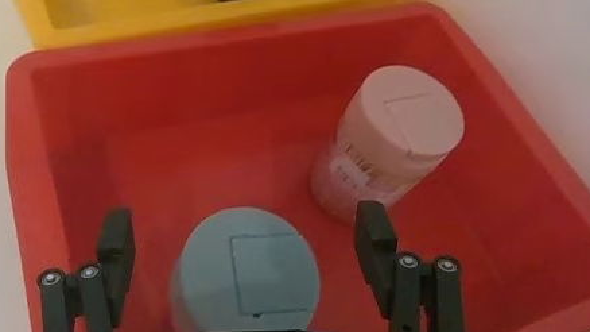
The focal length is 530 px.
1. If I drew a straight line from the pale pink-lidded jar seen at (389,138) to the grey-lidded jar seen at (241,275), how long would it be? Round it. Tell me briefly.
About 9 cm apart.
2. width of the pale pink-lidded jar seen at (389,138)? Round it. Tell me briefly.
5 cm, roughly.
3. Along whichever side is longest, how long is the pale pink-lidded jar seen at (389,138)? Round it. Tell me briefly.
Around 9 cm long.
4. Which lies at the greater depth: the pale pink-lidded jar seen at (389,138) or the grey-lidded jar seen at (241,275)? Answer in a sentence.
The pale pink-lidded jar is farther.
